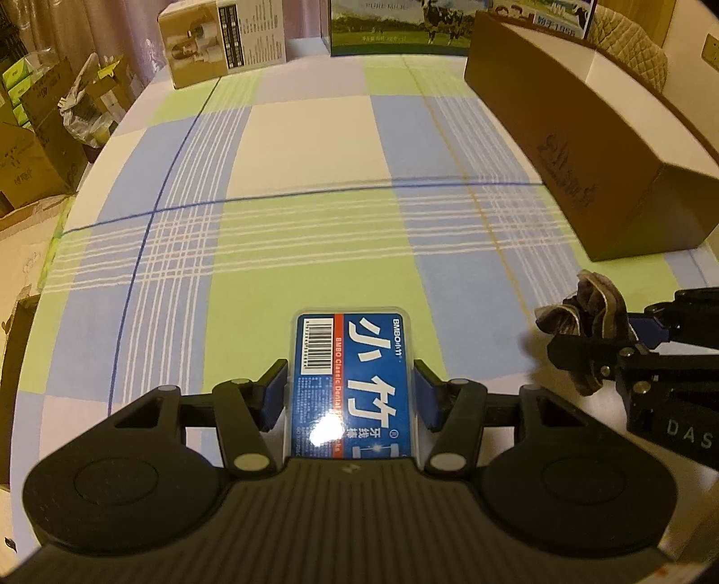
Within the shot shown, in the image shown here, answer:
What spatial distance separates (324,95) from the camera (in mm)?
368

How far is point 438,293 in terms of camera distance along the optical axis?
22.3cm

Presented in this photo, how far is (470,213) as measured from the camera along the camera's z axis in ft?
0.868

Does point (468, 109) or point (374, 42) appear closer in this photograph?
point (468, 109)

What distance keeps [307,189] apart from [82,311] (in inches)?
8.66

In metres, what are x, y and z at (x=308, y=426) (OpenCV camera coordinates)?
(-0.017, 0.054, 0.122)

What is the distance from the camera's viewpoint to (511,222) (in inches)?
10.28

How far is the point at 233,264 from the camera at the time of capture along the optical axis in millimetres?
234

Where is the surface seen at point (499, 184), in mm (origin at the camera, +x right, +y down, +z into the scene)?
(139, -97, 287)

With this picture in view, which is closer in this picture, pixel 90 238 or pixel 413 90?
pixel 90 238

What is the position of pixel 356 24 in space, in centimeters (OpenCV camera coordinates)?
(0.5, -40.0, 39.8)

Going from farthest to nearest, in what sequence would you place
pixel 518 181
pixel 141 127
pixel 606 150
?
pixel 141 127, pixel 518 181, pixel 606 150

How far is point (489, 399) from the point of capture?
0.091 m

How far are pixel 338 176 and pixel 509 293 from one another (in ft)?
0.567

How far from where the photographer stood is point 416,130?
1.077 ft

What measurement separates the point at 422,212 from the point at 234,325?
0.167 m

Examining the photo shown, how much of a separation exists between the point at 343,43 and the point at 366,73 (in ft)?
0.283

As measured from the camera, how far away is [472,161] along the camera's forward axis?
0.303 meters

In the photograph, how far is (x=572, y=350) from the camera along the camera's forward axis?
13.9 cm

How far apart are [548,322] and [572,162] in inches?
7.02

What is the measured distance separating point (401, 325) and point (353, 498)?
0.097 metres

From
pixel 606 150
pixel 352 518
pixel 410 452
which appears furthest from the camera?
pixel 606 150

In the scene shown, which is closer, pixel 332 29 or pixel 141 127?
pixel 141 127
